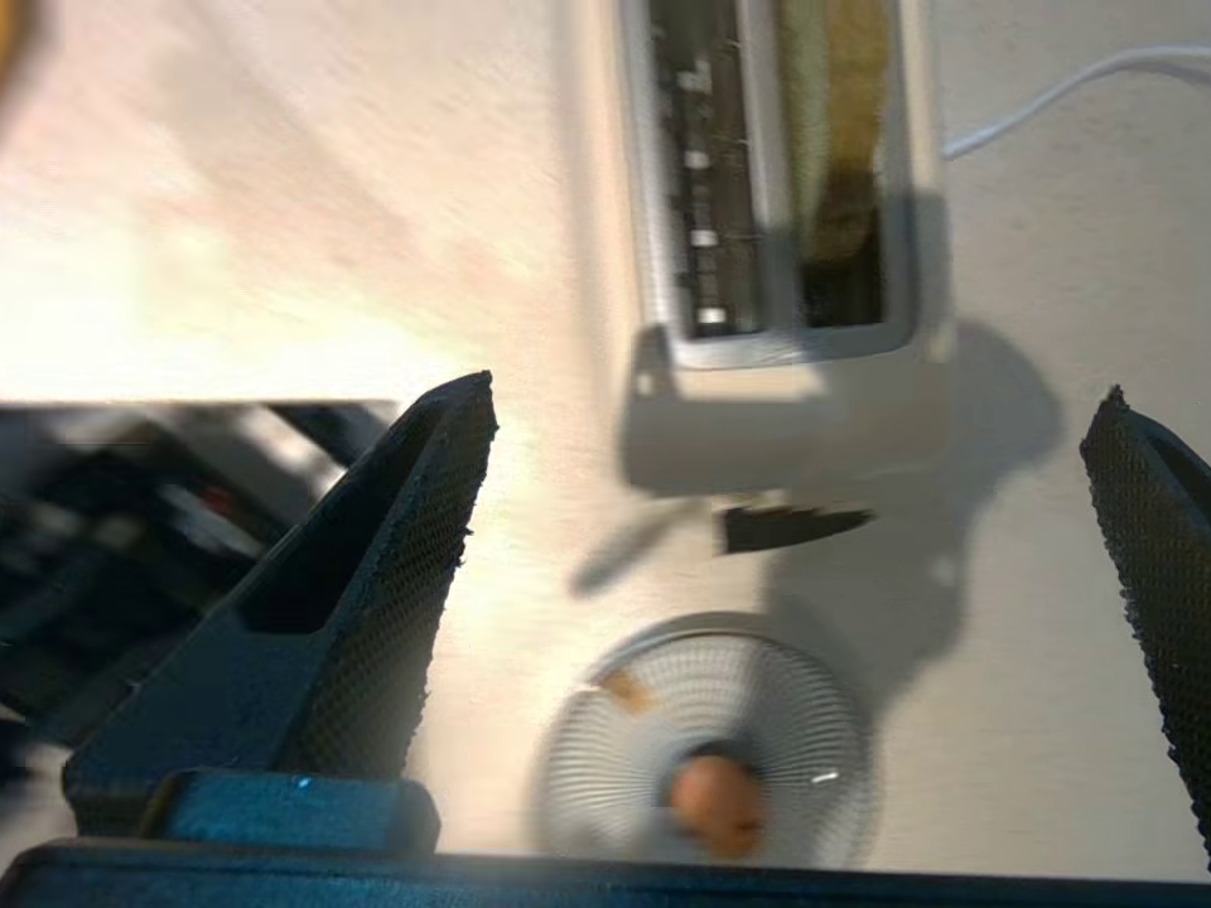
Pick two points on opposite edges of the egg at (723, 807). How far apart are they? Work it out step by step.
Actual size ≈ 4.7 cm
Edge pixels: (670, 807), (765, 807)
Apparent size = 765 - 670 = 95 px
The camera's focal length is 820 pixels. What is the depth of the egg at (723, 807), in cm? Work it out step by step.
Depth = focal length · actual size / apparent size = 820 · 4.7 / 95 = 40.6 cm
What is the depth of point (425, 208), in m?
0.38
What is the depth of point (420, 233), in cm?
38.0
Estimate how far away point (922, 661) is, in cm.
42.7
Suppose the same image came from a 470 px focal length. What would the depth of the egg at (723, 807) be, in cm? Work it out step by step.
Depth = focal length · actual size / apparent size = 470 · 4.7 / 95 = 23.3 cm
